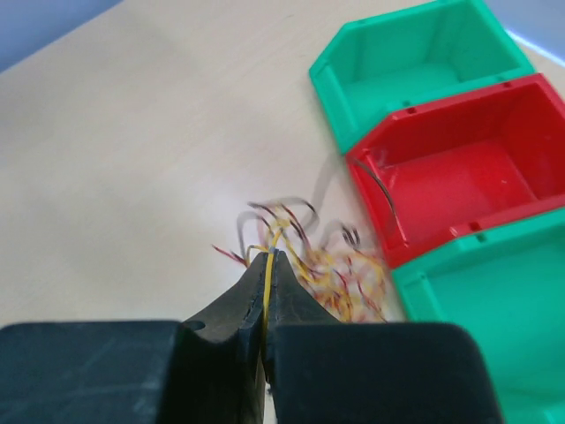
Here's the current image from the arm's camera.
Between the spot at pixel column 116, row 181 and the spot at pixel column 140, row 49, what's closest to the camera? The spot at pixel column 116, row 181 is nearer the lens.
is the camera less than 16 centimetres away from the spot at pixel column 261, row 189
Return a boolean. False
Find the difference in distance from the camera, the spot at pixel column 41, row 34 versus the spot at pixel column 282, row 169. 14.1 centimetres more distance.
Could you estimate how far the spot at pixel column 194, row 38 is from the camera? 47.6 centimetres or so.
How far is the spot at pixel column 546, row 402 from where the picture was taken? That's 21.3 centimetres.
